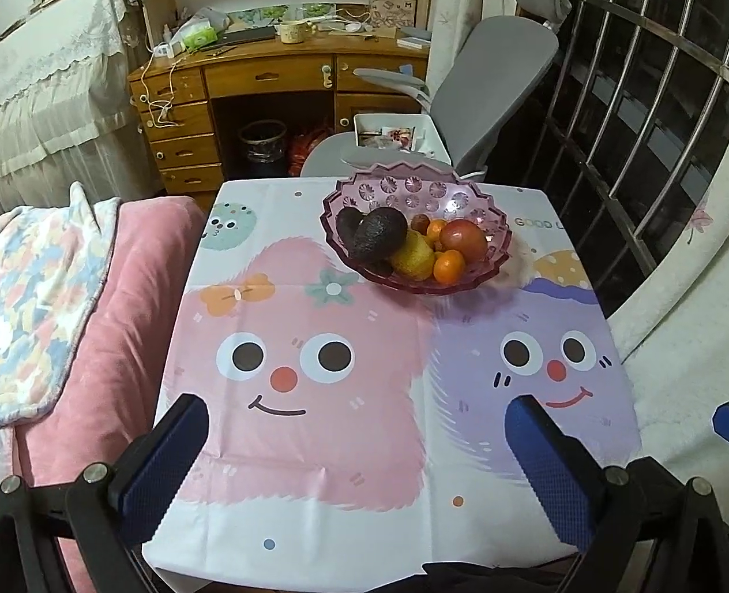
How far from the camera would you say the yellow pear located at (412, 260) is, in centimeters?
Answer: about 44.7 cm
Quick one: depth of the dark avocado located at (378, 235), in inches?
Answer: about 16.4 in
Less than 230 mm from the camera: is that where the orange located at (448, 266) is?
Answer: no
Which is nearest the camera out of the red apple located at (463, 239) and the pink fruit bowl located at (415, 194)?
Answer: the red apple
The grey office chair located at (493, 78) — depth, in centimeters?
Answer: about 67.8 cm
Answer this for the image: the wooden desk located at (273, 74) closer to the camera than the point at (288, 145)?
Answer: yes
